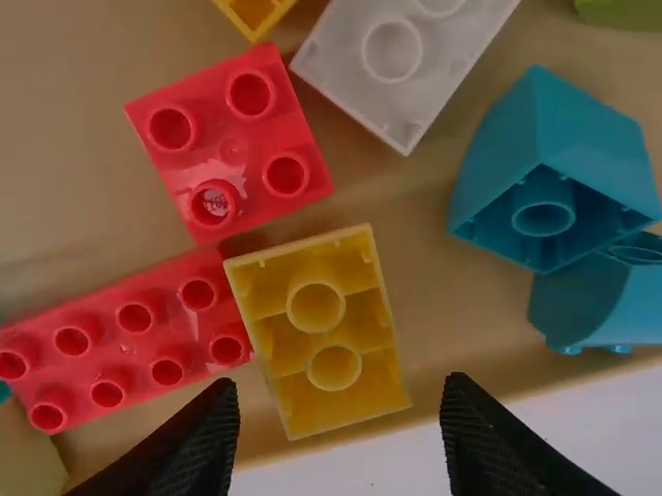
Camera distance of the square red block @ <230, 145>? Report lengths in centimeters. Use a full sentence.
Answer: The depth of the square red block @ <230, 145> is 8.2 cm.
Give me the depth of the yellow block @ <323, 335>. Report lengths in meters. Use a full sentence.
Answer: The camera sees the yellow block @ <323, 335> at a depth of 0.097 m.
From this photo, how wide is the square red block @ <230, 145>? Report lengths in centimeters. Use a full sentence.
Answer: For the square red block @ <230, 145>, the width is 3.2 cm.
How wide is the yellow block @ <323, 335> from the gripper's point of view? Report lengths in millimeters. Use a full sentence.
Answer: The yellow block @ <323, 335> is roughly 32 mm across.
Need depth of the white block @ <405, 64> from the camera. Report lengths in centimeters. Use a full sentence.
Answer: Along the camera's viewing axis, the white block @ <405, 64> is 8.7 cm out.
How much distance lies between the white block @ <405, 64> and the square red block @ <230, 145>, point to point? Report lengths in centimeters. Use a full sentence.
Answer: The direct distance between the white block @ <405, 64> and the square red block @ <230, 145> works out to 4.1 cm.
